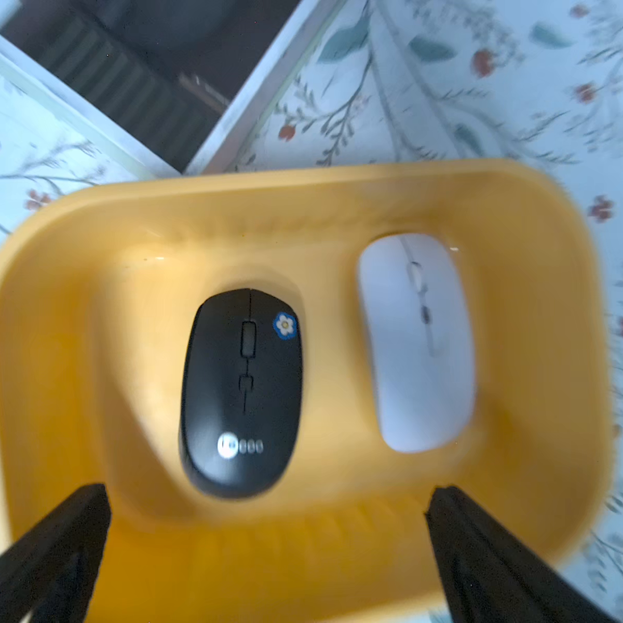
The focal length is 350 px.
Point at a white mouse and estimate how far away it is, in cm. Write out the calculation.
Location: (418, 345)
Edges: (403, 233), (436, 449)
Apparent size = √((436 − 403)² + (449 − 233)²) = 219 px
Physical size ≈ 11.3 cm
Depth = focal length × physical size ÷ apparent size = 350 × 11.3 ÷ 219 = 18.1 cm
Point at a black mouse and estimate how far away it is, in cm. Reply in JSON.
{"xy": [242, 394], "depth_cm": 15.8}
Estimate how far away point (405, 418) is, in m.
0.19
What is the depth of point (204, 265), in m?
0.19
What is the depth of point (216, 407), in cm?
15.6
